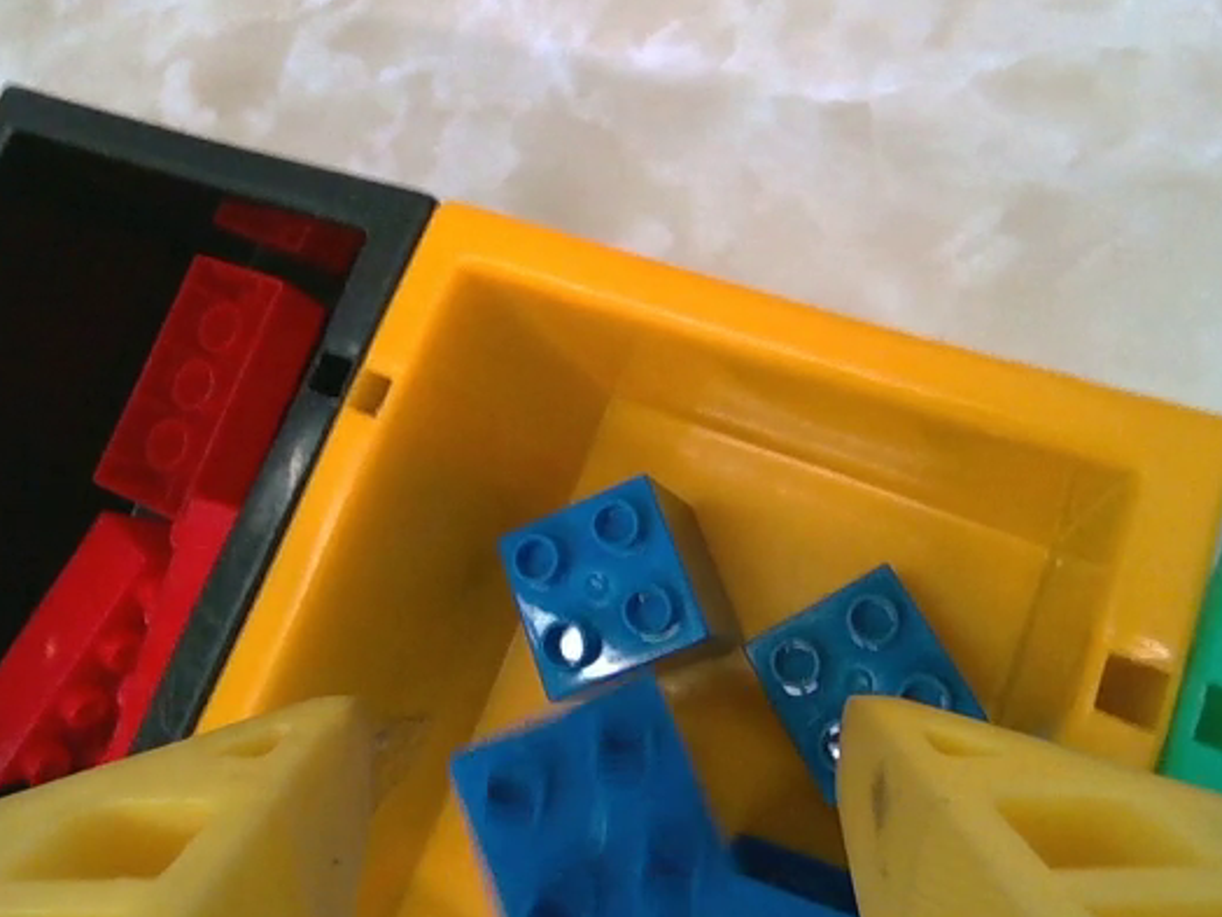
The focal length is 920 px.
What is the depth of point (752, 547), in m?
0.197
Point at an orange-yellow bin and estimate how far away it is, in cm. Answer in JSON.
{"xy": [544, 365], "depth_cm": 18.1}
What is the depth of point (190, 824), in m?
0.069
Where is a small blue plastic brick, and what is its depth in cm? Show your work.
Location: (612, 579)
Edges: (520, 616), (708, 553)
Span in the image = √((708 - 520)² + (616 - 553)²) = 198 px
True span ≈ 3.9 cm
Distance = focal length · true span / span in the image = 920 · 3.9 / 198 = 18.1 cm
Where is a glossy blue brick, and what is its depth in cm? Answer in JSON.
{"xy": [742, 911], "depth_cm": 14.0}
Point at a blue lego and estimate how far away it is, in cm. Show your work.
Location: (586, 813)
Edges: (491, 877), (702, 794)
Span in the image = √((702 - 491)² + (877 - 794)²) = 227 px
True span ≈ 3.5 cm
Distance = focal length · true span / span in the image = 920 · 3.5 / 227 = 14.2 cm
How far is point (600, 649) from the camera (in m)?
0.165
